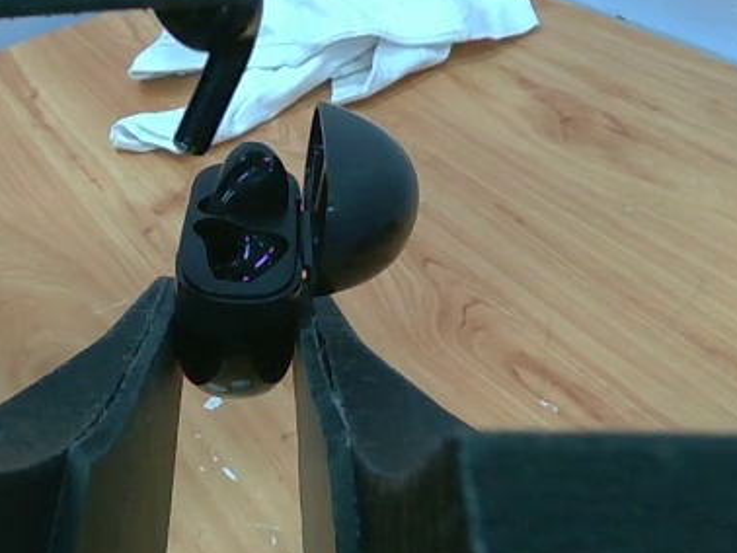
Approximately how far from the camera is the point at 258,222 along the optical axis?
0.119 m

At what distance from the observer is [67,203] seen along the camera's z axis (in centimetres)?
49.2

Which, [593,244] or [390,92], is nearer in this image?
[593,244]

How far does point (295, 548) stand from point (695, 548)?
0.310 metres

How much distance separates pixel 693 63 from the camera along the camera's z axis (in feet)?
1.997

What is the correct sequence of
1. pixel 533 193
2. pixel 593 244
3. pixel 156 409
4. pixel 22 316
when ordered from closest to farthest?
pixel 156 409 → pixel 22 316 → pixel 593 244 → pixel 533 193

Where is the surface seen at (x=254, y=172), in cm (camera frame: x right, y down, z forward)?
(-1.9, -1.7, 12.5)

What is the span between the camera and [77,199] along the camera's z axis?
19.45 inches

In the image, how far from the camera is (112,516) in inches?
2.99

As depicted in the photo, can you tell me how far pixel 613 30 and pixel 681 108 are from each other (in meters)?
0.128

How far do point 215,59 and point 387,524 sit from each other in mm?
79

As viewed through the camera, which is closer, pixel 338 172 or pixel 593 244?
pixel 338 172

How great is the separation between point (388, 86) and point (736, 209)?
25.5 centimetres

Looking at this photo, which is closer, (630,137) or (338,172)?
(338,172)

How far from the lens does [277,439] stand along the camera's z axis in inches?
14.27

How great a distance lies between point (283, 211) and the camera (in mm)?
122

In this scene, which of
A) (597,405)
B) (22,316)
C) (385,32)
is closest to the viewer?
(597,405)

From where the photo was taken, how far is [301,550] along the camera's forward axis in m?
0.324

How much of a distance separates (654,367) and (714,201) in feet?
0.484

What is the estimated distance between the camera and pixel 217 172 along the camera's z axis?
131 millimetres

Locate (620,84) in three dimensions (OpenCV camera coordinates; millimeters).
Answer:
(190, -146, 587)

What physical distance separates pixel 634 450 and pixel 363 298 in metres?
0.392

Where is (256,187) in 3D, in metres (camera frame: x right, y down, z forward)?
(-0.018, -0.015, 0.123)
